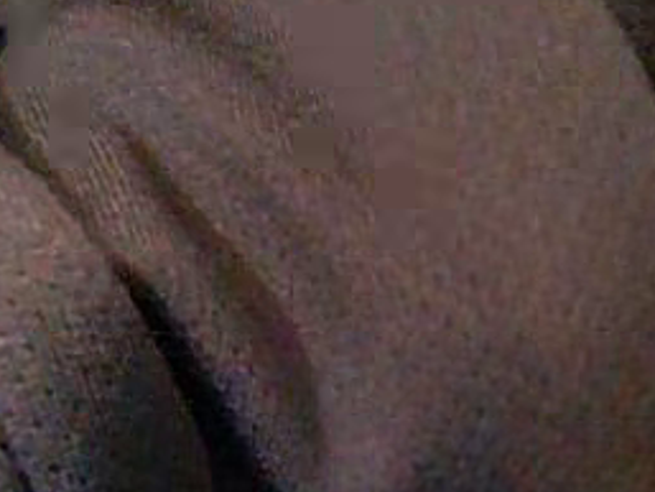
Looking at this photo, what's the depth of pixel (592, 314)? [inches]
About 2.5 in from the camera.
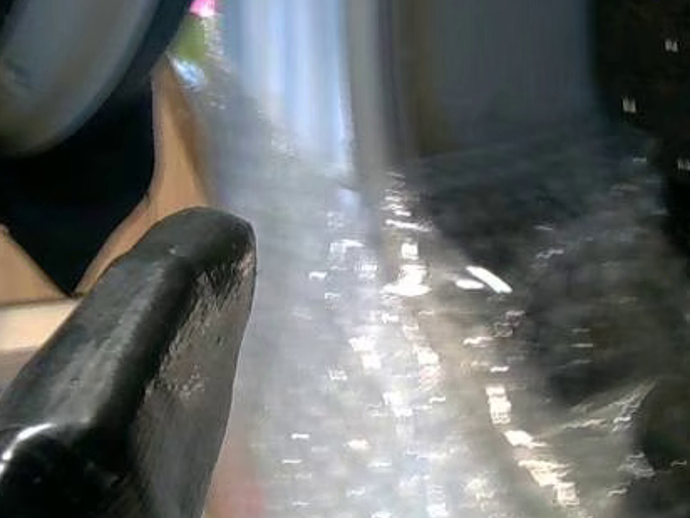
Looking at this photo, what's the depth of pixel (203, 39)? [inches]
About 8.3 in from the camera.
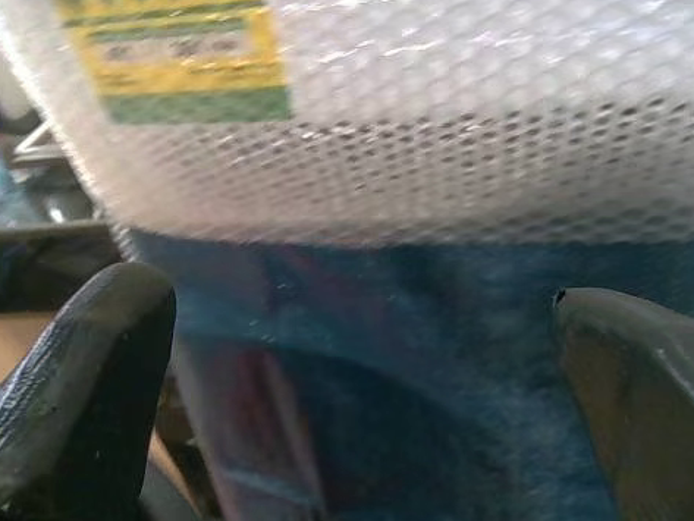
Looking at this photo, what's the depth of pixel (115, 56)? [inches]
About 8.3 in from the camera.
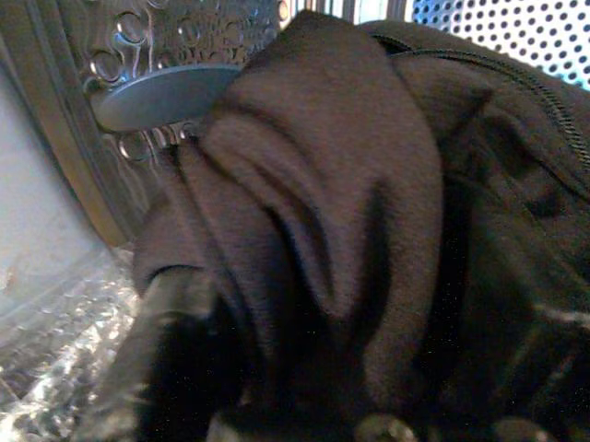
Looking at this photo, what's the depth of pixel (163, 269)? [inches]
About 2.4 in from the camera.
